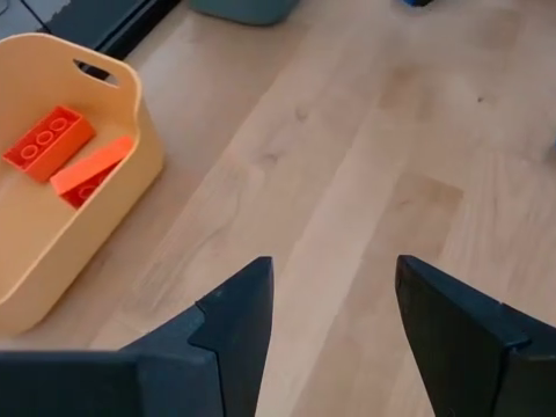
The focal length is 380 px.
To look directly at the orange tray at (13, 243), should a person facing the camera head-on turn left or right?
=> right
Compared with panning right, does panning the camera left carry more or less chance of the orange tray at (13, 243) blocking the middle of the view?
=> more
